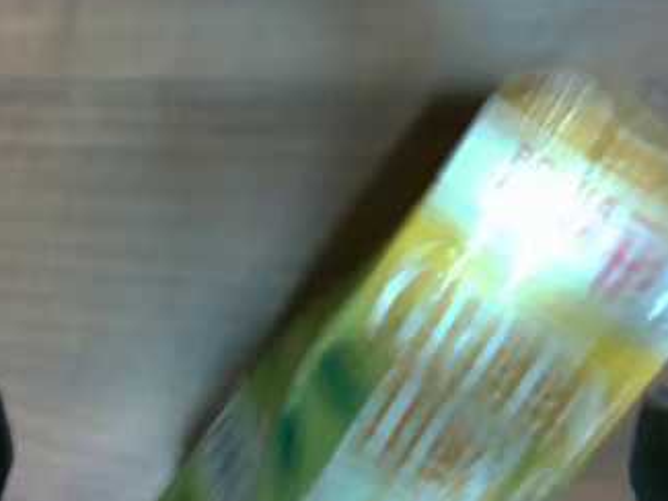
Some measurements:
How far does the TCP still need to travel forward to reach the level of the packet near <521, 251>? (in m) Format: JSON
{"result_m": 0.023}
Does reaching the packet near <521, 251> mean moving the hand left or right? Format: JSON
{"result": "right"}
